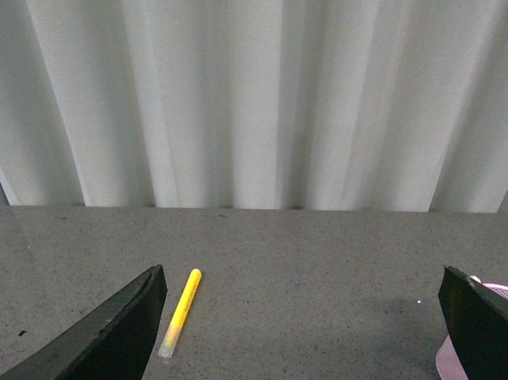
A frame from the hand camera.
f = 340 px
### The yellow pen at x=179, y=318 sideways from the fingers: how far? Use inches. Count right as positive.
-4.6

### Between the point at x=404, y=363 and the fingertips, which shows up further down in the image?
the point at x=404, y=363

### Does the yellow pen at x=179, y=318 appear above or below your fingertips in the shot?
below

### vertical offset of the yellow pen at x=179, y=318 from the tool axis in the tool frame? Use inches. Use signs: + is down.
9.8

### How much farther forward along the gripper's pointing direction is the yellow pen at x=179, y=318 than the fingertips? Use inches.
8.3

